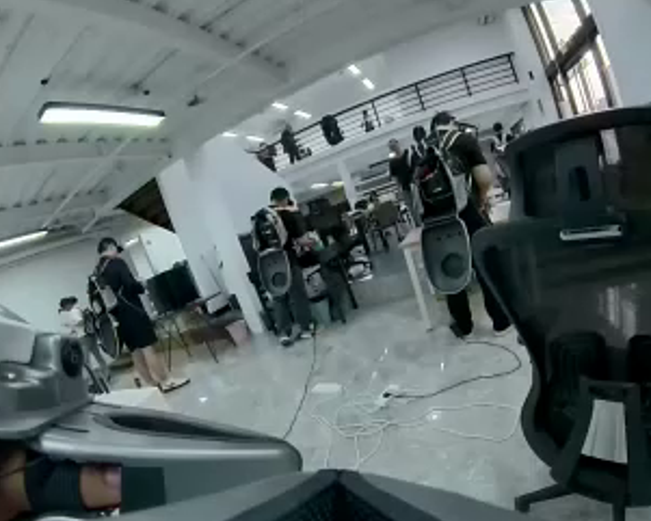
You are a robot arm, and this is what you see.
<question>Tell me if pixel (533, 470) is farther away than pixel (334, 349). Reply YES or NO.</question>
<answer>NO.</answer>
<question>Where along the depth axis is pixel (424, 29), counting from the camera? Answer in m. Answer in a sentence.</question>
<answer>Pixel (424, 29) is at a depth of 2.86 m.</answer>
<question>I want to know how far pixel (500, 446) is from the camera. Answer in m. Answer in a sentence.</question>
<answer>The camera sees pixel (500, 446) at a depth of 1.17 m.</answer>
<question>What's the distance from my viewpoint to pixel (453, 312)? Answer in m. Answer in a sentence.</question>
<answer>Measured from the camera, pixel (453, 312) is 2.27 m away.</answer>
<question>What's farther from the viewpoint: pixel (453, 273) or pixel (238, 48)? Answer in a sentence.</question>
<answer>Comparing how far pixel (453, 273) and pixel (238, 48) are from the camera, the farther is pixel (238, 48).</answer>
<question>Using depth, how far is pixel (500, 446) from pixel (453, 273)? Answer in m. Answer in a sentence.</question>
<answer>Taking depth into account, pixel (500, 446) and pixel (453, 273) are 1.07 m apart.</answer>
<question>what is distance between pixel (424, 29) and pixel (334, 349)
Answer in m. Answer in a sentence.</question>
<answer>The vector from pixel (424, 29) to pixel (334, 349) has a length of 3.24 m.</answer>
